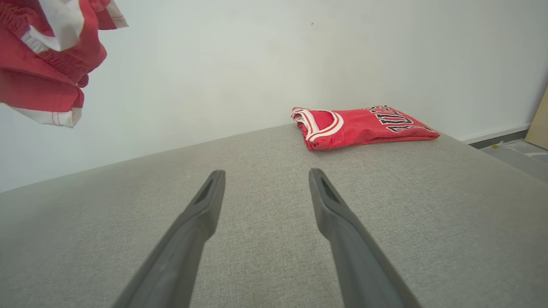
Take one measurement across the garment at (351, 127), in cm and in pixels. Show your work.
Actual size ≈ 20.6 cm
Endpoints: (300, 129), (426, 126)
Apparent size = sqrt((426 - 300)^2 + (129 - 126)^2) = 126 px
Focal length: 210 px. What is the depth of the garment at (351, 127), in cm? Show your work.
Distance = focal length * actual size / apparent size = 210 * 20.6 / 126 = 34.3 cm
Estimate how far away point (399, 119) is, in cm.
35.9
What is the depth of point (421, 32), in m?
0.586
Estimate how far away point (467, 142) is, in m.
0.761
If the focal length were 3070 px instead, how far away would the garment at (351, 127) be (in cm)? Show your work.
Distance = focal length * actual size / apparent size = 3070 * 20.6 / 126 = 501.9 cm
